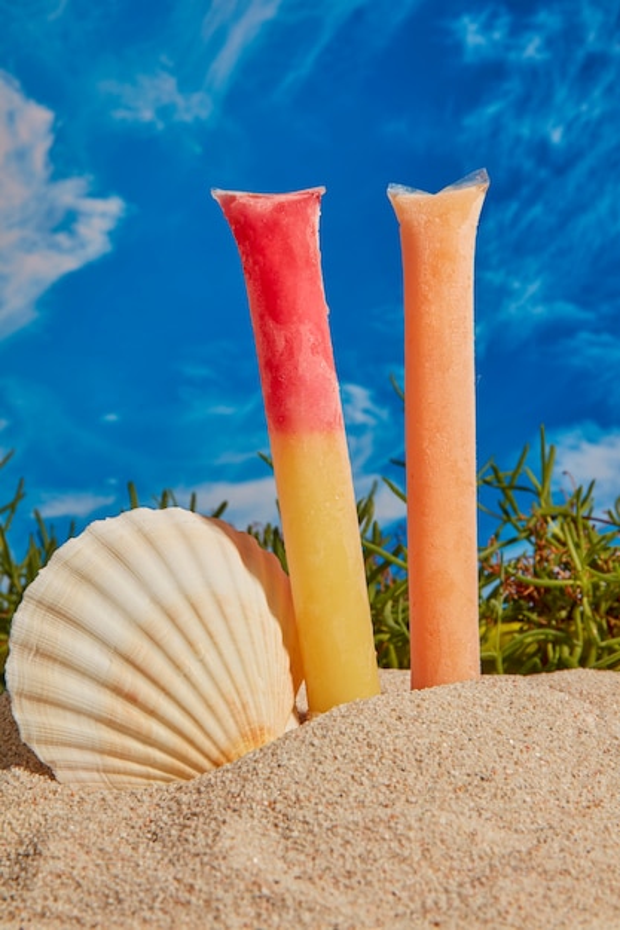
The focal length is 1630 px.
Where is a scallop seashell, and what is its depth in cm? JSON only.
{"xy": [152, 649], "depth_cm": 60.9}
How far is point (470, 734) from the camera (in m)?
0.594
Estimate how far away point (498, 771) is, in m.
0.577
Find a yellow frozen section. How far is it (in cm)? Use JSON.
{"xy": [324, 568], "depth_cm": 62.4}
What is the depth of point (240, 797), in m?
0.564
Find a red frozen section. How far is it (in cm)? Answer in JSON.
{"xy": [287, 306], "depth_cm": 61.8}
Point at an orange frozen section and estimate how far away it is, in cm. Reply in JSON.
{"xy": [442, 425], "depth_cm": 63.4}
